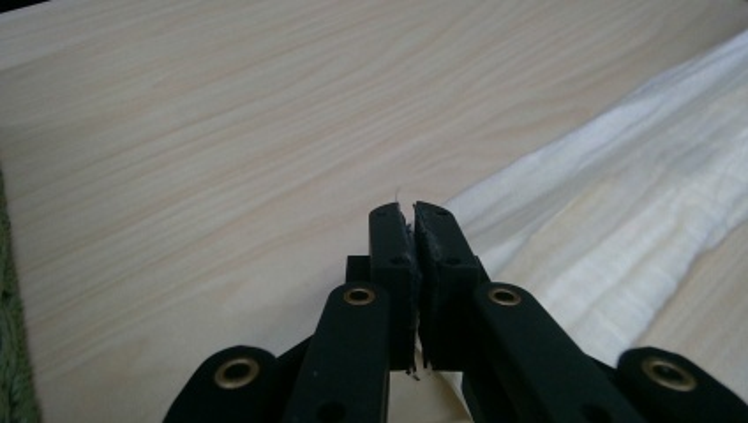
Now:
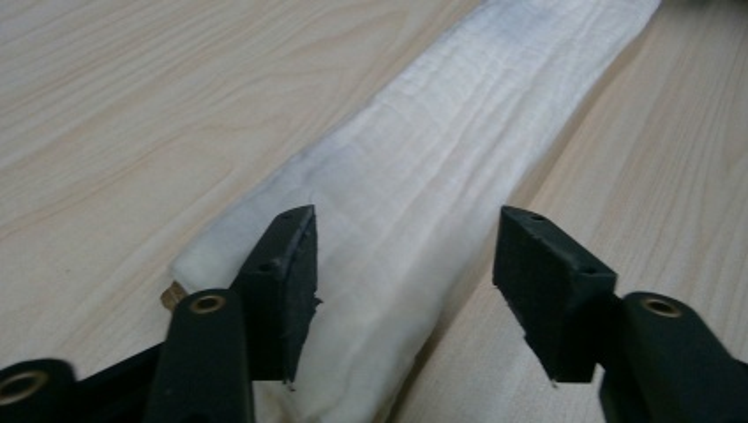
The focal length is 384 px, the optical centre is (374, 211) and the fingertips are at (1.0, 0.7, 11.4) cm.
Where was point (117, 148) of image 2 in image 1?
[345, 196]
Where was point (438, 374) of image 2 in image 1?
out of view
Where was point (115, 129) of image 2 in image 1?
[344, 181]
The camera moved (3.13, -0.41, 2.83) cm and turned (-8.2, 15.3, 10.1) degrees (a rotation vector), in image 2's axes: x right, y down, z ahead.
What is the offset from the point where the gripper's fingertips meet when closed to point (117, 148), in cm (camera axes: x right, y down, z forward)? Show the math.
Same point in image 1: (345, 196)
Lens distortion: small
Without the rotation = (345, 196) rotated by (8.2, -15.3, -10.1) degrees = (229, 153)
Disparity in x = 229 - 117 = 112 px
Pixels from centre = 229 - 374 = -145 px
Depth = (focal length * move right - pixels from centre * move ahead) / disparity = (384 * 3.13 - (-145) * 2.83) / 112 = (1201.92 - (-410.35)) / 112 = 1612.27 / 112 = 14.4 cm
Right of the camera = (x - centre x) * depth / focal length = (117 - 374) * 14.4 / 384 = -9.6 cm
Down from the camera = (y - centre y) * depth / focal length = (148 - 211) * 14.4 / 384 = -2.4 cm
Offset = (right, down, depth) - fingertips = (-9.6, -2.4, 14.4) - (1.0, 0.7, 11.4) = (-10.6, -3.1, 3.0) cm
Would the fingertips close on that exact spot? no
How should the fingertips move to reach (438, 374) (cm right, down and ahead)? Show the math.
Same point in image 1: out of view, so can't triangulate
Depth by eye ~ 11.9 cm
Right of the camera = (x - centre x) * depth / focal length = (438 - 374) * 11.9 / 384 = 2.0 cm
Down from the camera = (y - centre y) * depth / focal length = (374 - 211) * 11.9 / 384 = 5.1 cm
Offset = (right, down, depth) - fingertips = (2.0, 5.1, 11.9) - (1.0, 0.7, 11.4) = (1.0, 4.4, 0.5) cm
Would the fingertips close on that exact spot? no
